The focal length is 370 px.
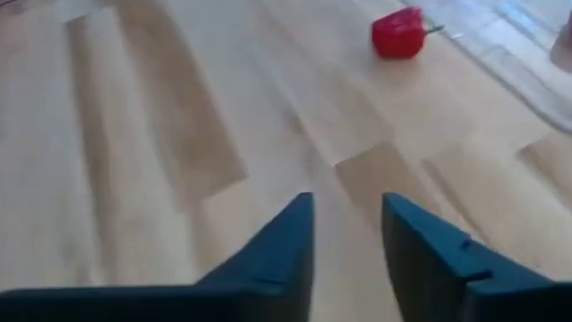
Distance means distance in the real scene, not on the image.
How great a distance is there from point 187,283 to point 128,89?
0.508 ft

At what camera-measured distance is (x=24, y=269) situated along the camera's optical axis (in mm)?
213

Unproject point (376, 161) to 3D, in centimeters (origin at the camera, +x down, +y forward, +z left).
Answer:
(0.0, 21.2, -5.2)

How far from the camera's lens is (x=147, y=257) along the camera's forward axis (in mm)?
205

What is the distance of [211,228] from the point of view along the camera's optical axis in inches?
8.16

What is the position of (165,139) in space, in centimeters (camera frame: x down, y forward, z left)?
(-1.4, 24.6, 7.6)

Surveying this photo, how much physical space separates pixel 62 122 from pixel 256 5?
0.557ft

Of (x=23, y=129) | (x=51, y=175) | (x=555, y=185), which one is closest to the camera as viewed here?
(x=555, y=185)

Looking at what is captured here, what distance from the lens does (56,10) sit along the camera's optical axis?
1.144ft

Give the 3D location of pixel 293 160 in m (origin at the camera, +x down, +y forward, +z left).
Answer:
(-0.001, 0.222, -0.005)

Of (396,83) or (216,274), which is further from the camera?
(396,83)

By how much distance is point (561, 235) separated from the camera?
0.564ft

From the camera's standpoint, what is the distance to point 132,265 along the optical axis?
20.4 cm

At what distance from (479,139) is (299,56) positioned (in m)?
0.135

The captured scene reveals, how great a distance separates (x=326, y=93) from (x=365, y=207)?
0.085 m

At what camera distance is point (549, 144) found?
19.8 cm

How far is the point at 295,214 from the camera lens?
0.088 m

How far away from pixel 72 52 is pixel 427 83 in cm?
27.7

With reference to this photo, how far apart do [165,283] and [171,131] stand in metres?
0.098

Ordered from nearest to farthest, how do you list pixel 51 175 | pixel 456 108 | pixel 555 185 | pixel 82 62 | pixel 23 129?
pixel 555 185 < pixel 456 108 < pixel 51 175 < pixel 23 129 < pixel 82 62

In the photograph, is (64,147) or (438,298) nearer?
(438,298)

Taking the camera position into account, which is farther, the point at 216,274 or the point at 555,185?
the point at 555,185

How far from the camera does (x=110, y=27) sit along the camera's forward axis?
32.2cm
